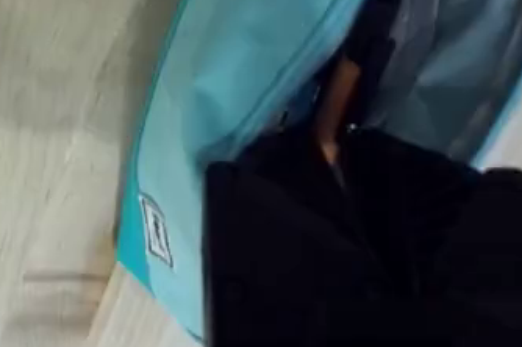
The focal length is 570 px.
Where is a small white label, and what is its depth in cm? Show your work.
Position in the image: (155, 224)
Edges: (148, 199), (161, 260)
Apparent size = sqrt((161 - 148)^2 + (260 - 199)^2) = 62 px
Physical size ≈ 2.5 cm
Depth = focal length * physical size / apparent size = 570 * 2.5 / 62 = 23.0 cm
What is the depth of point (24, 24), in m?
0.234
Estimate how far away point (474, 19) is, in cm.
21.9
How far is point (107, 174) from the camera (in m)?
0.279
